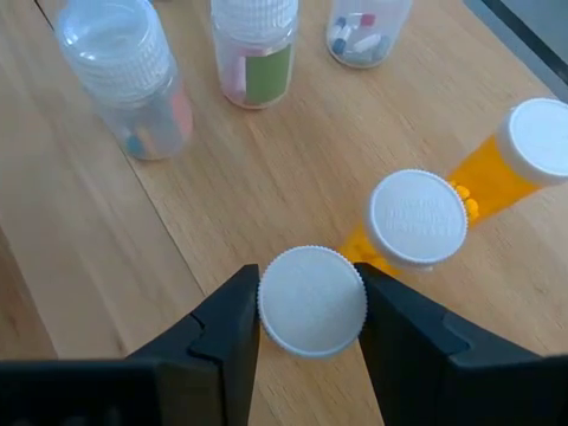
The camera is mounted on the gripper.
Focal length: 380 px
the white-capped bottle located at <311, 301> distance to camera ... 3.5 in
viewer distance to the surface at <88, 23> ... 4.6 in
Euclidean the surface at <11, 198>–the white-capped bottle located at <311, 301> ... 12.3 in
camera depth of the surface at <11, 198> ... 11.8 in
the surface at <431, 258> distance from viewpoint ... 3.9 in
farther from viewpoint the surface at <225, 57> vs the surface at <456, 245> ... the surface at <225, 57>
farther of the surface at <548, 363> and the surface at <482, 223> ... the surface at <482, 223>
